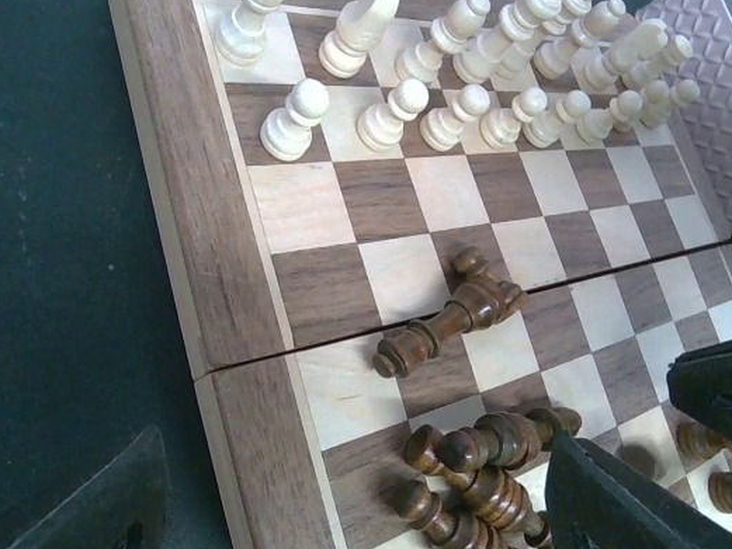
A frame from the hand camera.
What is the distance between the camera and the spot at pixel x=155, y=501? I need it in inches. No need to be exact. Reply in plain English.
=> The depth of the spot at pixel x=155, y=501 is 4 inches.
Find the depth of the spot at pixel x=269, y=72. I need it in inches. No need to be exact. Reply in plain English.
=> Seen from the camera, the spot at pixel x=269, y=72 lies at a depth of 7 inches.
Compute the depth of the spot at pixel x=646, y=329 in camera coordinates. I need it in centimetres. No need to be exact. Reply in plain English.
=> From the viewpoint of this photo, the spot at pixel x=646, y=329 is 24 centimetres away.
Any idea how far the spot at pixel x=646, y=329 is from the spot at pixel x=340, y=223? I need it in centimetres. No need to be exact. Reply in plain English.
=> Taking depth into account, the spot at pixel x=646, y=329 and the spot at pixel x=340, y=223 are 15 centimetres apart.
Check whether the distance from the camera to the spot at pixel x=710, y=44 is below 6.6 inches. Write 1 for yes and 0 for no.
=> 0
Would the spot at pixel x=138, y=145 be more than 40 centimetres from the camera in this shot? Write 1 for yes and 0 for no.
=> 0
